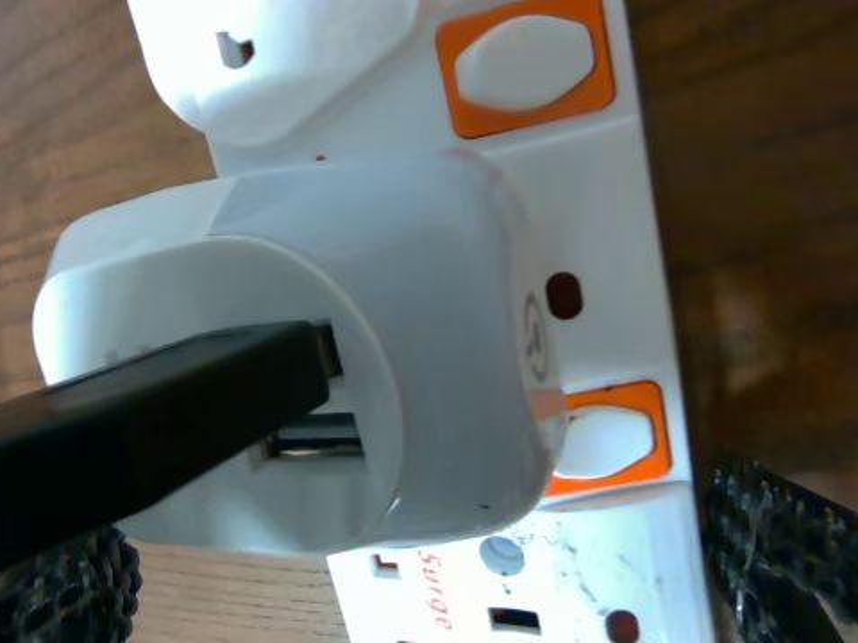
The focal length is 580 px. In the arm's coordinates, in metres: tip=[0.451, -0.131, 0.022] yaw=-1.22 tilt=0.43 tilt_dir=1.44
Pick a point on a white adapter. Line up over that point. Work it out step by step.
White adapter: pixel (376, 249)
Spot straight below the gripper: (451, 453)
Error right in the image ≈ 0.008 m (measured in the arm's xy plane; from this camera angle, the point appears left of the landing spot)
Error up in the image ≈ 0.049 m
Image right, in the arm's axes = (cos(yaw), sin(yaw)) = (cos(-1.22), sin(-1.22)) = (0.344, -0.939)
Image up, in the arm's axes = (-sin(yaw), cos(yaw)) = (0.939, 0.344)
Move = error right * image right + error up * image up = 0.008 * (0.344, -0.939) + 0.049 * (0.939, 0.344) = (0.049, 0.009) m
New position = tip + move = (0.451, -0.131) + (0.049, 0.009) = (0.500, -0.122) m
Length of the move = sqrt(0.049^2 + 0.009^2) = 0.050 m
Lined up before moving (within 0.02 m)? 0.050 >= 0.02, so no
